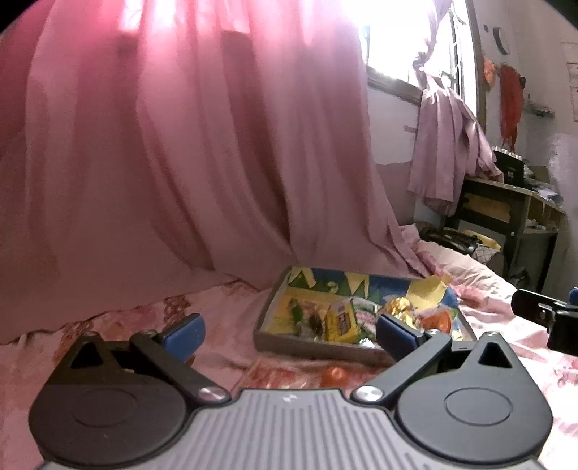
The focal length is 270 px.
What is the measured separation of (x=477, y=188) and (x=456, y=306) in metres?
0.664

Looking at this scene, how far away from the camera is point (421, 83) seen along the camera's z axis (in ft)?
2.642

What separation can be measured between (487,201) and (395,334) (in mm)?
1019

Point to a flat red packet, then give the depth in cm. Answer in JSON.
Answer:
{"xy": [280, 372], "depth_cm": 31.0}

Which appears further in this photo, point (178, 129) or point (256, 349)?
point (178, 129)

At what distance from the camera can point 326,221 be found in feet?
2.312

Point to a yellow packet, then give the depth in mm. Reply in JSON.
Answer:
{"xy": [341, 322], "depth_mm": 404}

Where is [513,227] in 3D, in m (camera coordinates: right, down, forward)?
(0.784, -0.086, 0.701)

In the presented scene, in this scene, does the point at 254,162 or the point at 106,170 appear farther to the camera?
the point at 254,162

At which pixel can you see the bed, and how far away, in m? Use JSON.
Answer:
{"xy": [224, 347], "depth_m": 0.364}

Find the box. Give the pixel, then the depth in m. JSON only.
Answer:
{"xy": [314, 349], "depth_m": 0.358}

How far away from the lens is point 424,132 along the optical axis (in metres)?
0.808

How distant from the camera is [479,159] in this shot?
770mm

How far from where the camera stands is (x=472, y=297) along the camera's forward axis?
19.14 inches

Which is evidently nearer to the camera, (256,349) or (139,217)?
(256,349)

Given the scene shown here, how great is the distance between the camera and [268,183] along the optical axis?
0.622 m

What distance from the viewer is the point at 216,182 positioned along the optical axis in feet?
1.771

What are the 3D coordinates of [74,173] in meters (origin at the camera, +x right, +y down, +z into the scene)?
(-0.423, -0.153, 0.382)

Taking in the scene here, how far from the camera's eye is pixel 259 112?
54.5cm

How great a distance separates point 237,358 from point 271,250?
354mm

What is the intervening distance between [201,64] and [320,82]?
0.304m

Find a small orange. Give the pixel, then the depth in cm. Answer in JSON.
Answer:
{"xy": [334, 376], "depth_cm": 31.4}
